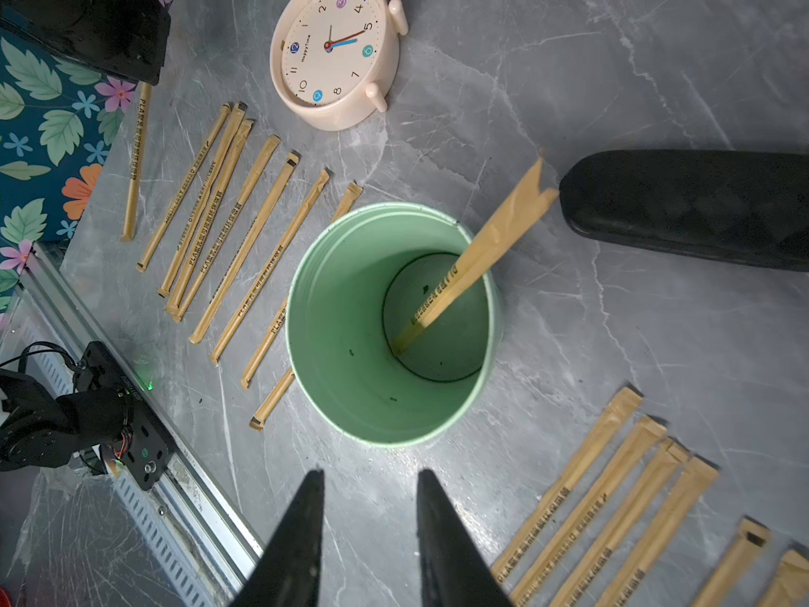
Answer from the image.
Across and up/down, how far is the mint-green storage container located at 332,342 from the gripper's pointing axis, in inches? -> left by 0.7 inches and down by 1.3 inches
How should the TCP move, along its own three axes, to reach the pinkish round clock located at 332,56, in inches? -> left by 1.1 inches, up by 5.2 inches and forward by 12.5 inches
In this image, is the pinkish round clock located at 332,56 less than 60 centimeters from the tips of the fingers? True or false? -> true
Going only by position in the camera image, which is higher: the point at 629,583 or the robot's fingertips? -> the robot's fingertips
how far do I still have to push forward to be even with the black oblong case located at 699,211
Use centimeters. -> around 14.5 centimeters
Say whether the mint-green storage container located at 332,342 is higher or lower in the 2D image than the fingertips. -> higher
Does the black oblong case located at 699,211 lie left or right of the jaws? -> right
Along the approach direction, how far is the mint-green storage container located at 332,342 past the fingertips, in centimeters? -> around 11.8 centimeters
